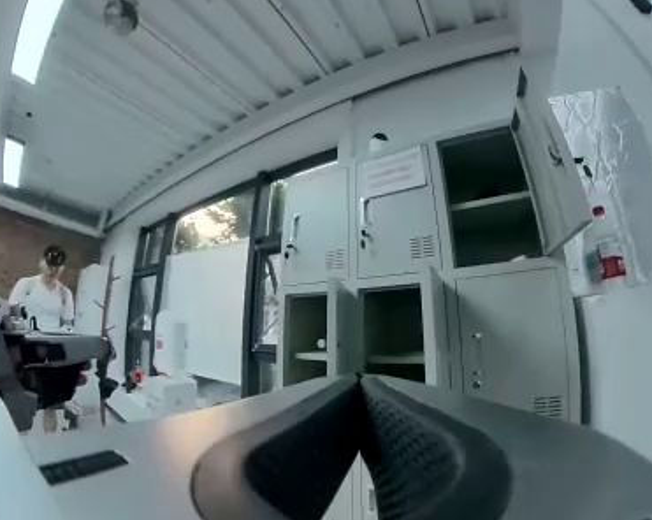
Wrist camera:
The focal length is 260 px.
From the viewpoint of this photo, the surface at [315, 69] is 161.2cm away.
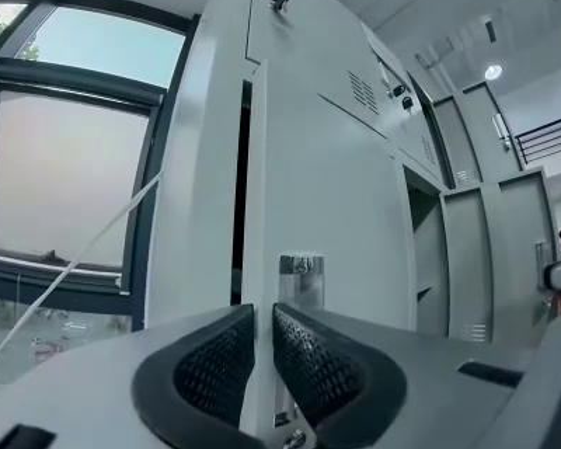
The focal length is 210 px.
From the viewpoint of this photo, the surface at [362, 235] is 20.2cm away.
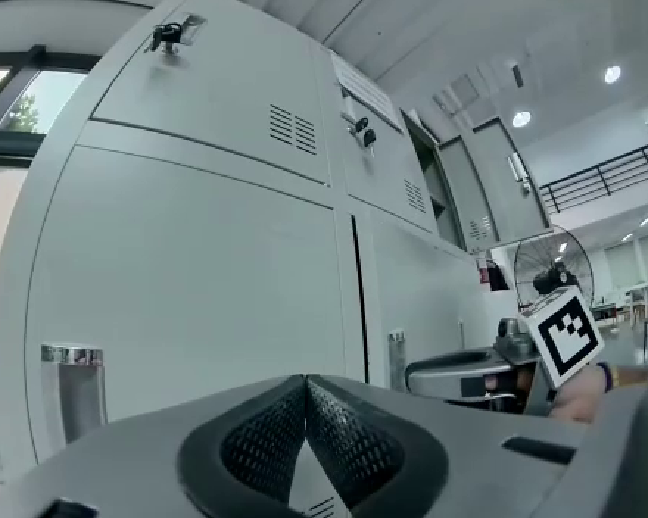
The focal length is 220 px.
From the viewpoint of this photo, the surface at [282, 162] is 23.3cm away.
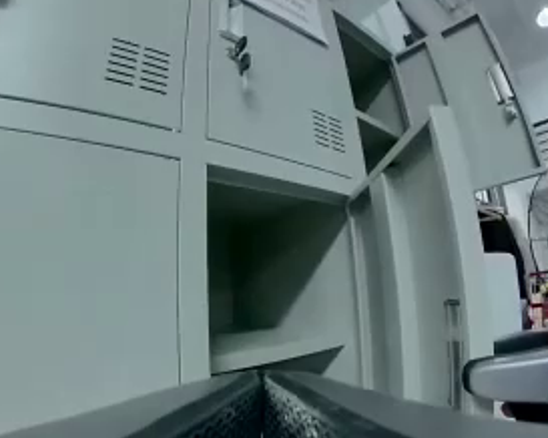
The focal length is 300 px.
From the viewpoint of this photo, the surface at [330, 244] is 51.3cm away.
